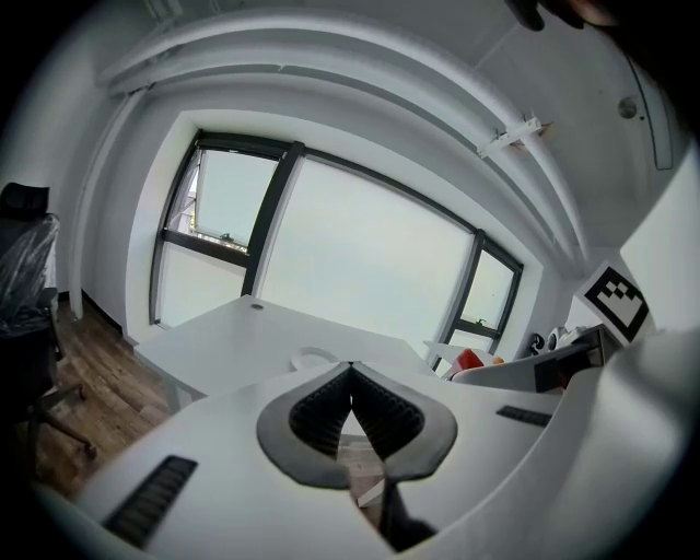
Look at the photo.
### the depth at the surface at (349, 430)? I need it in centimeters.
~24.8 cm

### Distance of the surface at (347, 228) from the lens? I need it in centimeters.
~111.3 cm

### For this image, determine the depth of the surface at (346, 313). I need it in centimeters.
~118.5 cm

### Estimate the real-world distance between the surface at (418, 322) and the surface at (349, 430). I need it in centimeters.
~119.2 cm

